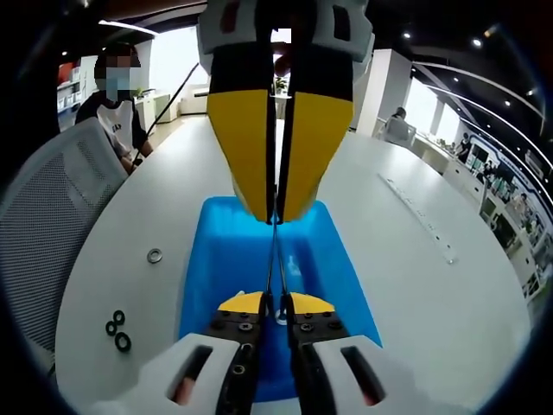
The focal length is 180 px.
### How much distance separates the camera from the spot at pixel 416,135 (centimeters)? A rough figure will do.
~229 cm.

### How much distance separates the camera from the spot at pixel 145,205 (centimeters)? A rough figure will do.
~22 cm.

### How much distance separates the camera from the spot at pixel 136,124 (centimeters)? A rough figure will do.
~60 cm.

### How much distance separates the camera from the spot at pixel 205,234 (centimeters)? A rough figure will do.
~15 cm.

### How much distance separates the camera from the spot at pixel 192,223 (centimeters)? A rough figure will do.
~21 cm.

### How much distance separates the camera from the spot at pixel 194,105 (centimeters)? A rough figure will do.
~364 cm.

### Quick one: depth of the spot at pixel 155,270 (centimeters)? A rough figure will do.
~15 cm.

